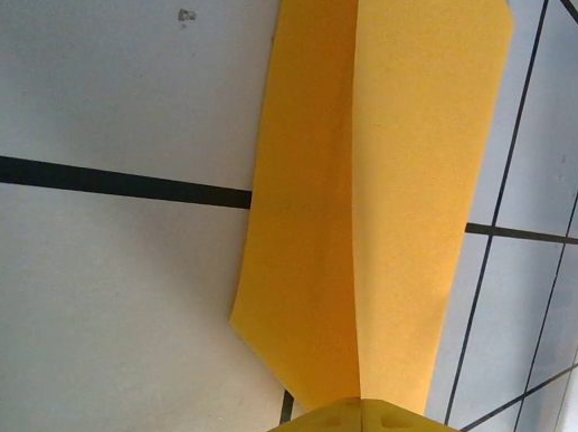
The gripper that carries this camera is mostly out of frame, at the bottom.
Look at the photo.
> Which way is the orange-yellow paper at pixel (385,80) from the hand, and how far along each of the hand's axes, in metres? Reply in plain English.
0.007 metres right, 0.063 metres up and 0.052 metres forward in the hand's frame.
